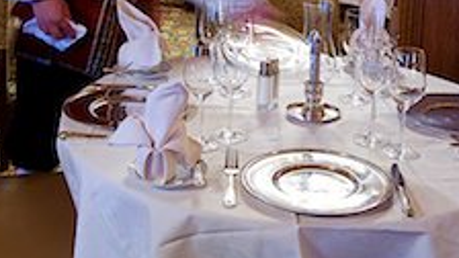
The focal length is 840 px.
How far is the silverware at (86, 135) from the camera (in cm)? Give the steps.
Endpoints: (58, 134), (108, 135)
True size ≈ 10.1 cm
Size in the image = √((108 - 58)² + (135 - 134)²) = 50 px
Depth = focal length · true size / size in the image = 840 · 10.1 / 50 = 169.7 cm
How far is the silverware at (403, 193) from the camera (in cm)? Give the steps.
Endpoints: (392, 163), (410, 217)
True size ≈ 10.2 cm
Size in the image = √((410 - 392)² + (217 - 163)²) = 57 px
Depth = focal length · true size / size in the image = 840 · 10.2 / 57 = 150.3 cm
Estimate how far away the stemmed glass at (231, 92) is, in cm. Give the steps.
Endpoints: (226, 32), (232, 145)
True size ≈ 24.9 cm
Size in the image = √((232 - 226)² + (145 - 32)²) = 113 px
Depth = focal length · true size / size in the image = 840 · 24.9 / 113 = 185.1 cm
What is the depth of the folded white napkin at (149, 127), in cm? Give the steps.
Endpoints: (169, 81), (169, 187)
True size ≈ 19.4 cm
Size in the image = 187 - 81 = 106 px
Depth = focal length · true size / size in the image = 840 · 19.4 / 106 = 153.7 cm
